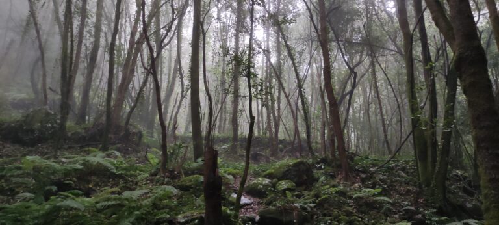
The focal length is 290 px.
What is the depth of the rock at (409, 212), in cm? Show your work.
Opposite edges: (400, 211), (418, 211)
Physical size ≈ 31.7 cm
Size in pixels = 418 - 400 = 18 px
Depth = focal length · physical size / size in pixels = 290 · 31.7 / 18 = 510.7 cm
